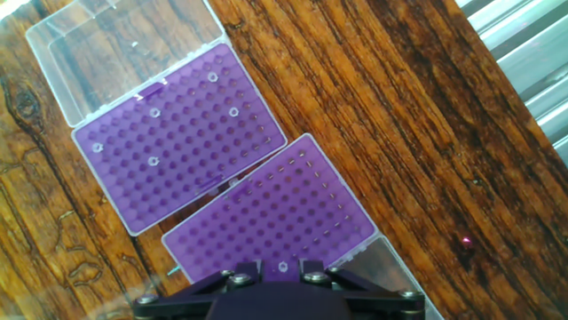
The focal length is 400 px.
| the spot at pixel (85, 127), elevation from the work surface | 0.045 meters |
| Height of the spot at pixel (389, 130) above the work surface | 0.000 meters |
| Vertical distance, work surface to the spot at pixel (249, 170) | 0.036 meters |
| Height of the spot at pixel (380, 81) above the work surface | 0.000 meters |
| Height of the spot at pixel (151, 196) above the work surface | 0.045 meters |
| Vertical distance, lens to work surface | 0.311 meters |
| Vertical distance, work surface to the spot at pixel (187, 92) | 0.045 meters |
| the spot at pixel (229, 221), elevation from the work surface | 0.046 meters |
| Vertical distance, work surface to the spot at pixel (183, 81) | 0.045 meters |
